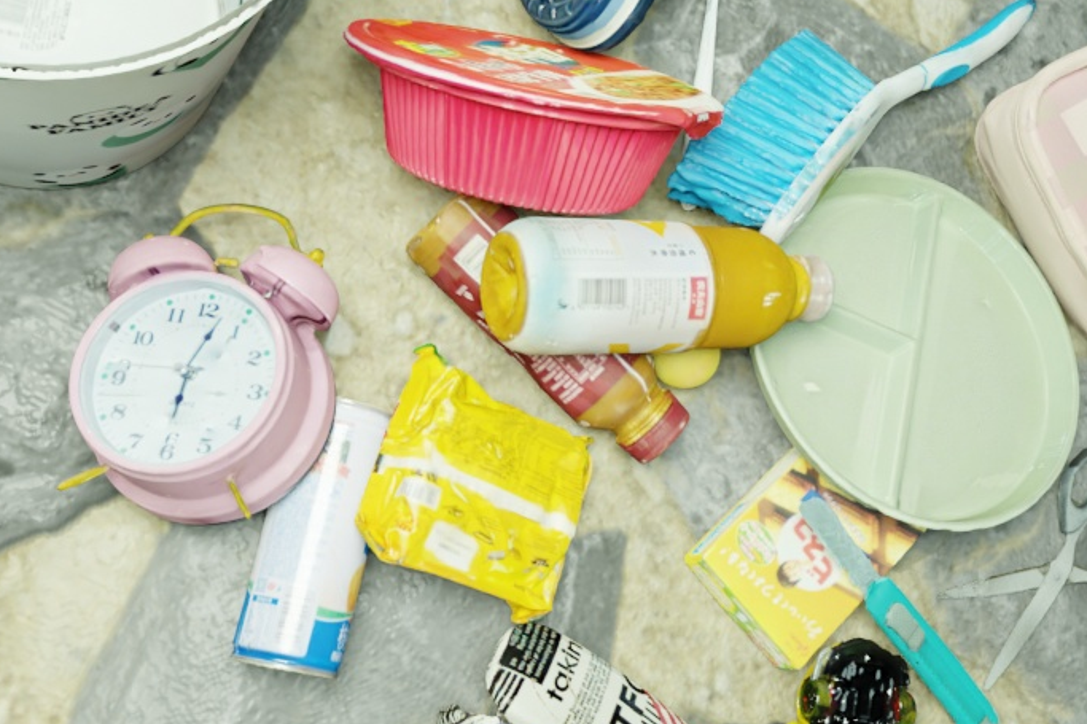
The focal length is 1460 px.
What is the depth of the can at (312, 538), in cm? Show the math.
Edge pixels: (348, 399), (282, 670)
True span ≈ 13.9 cm
Span in the image = √((348 − 282)² + (670 − 399)²) = 279 px
Depth = focal length × true span ÷ span in the image = 1460 × 13.9 ÷ 279 = 72.7 cm
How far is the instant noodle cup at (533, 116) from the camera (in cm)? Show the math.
Edge pixels: (344, 37), (721, 121)
True span ≈ 19.9 cm
Span in the image = √((721 − 344)² + (121 − 37)²) = 386 px
Depth = focal length × true span ÷ span in the image = 1460 × 19.9 ÷ 386 = 75.3 cm
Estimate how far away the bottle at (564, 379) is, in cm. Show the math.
Edge pixels: (437, 211), (670, 444)
True span ≈ 17.8 cm
Span in the image = √((670 − 437)² + (444 − 211)²) = 330 px
Depth = focal length × true span ÷ span in the image = 1460 × 17.8 ÷ 330 = 78.8 cm
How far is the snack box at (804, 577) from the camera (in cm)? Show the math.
Edge pixels: (901, 523), (772, 664)
True span ≈ 11.0 cm
Span in the image = √((901 − 772)² + (664 − 523)²) = 191 px
Depth = focal length × true span ÷ span in the image = 1460 × 11.0 ÷ 191 = 84.1 cm
